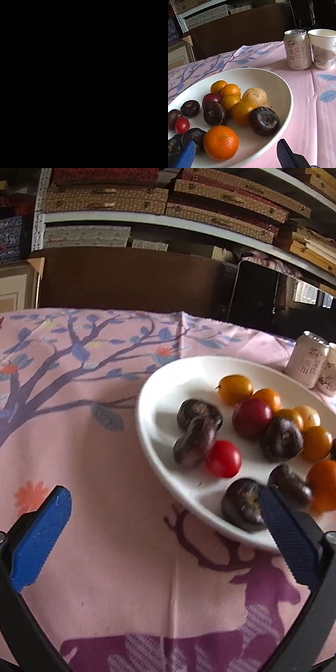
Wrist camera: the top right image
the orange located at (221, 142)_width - 0.04 m
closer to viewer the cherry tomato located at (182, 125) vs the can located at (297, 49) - The cherry tomato
